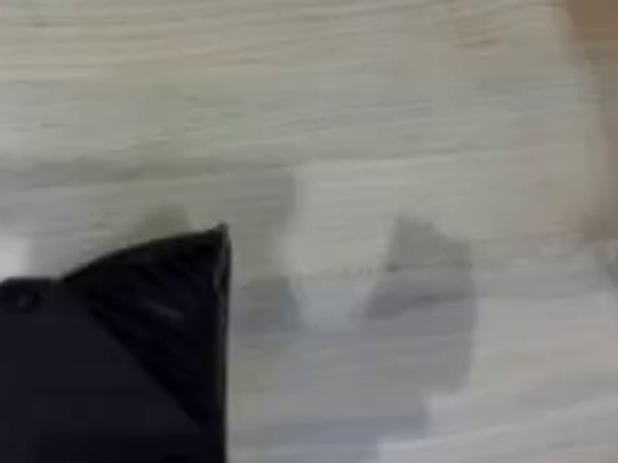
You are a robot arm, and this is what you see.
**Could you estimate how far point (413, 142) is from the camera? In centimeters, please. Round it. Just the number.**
38

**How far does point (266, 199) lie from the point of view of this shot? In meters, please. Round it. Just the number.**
0.36

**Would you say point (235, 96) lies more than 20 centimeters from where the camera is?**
yes

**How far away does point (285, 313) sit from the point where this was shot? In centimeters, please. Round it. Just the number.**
37

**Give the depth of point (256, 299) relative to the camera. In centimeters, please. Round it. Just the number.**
36

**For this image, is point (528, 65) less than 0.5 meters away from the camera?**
yes

